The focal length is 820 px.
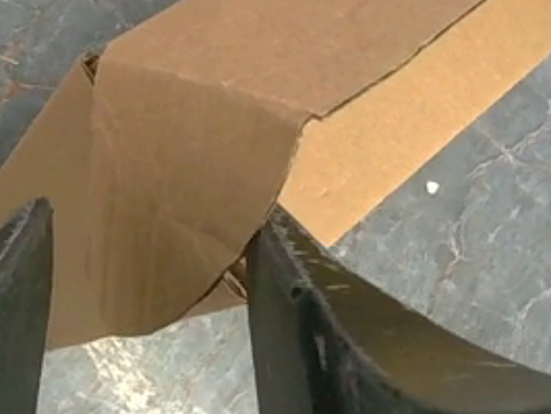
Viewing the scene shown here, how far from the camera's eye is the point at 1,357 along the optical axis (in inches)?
3.61

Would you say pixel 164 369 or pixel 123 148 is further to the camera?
pixel 164 369

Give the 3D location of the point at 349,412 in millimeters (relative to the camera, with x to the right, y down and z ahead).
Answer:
(6, 16, 68)

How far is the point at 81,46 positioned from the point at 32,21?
0.025 meters

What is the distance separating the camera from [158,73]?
13.7 cm

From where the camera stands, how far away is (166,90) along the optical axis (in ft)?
0.450

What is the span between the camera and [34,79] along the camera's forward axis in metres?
0.340

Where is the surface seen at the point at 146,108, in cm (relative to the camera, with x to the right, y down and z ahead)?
(-2.3, -1.7, 14.2)

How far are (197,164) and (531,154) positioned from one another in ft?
1.176

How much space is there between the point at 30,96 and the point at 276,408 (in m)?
0.259

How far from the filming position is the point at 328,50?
0.136m

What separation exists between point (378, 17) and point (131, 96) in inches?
1.80

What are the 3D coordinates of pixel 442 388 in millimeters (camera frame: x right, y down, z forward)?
(13, 15, 71)

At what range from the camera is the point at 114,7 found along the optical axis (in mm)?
365

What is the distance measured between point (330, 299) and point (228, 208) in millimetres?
42

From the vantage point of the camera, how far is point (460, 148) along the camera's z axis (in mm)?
441

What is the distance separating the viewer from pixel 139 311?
16.5 centimetres

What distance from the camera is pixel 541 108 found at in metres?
0.475

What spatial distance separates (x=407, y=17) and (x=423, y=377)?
0.083 metres

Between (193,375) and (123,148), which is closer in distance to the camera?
(123,148)
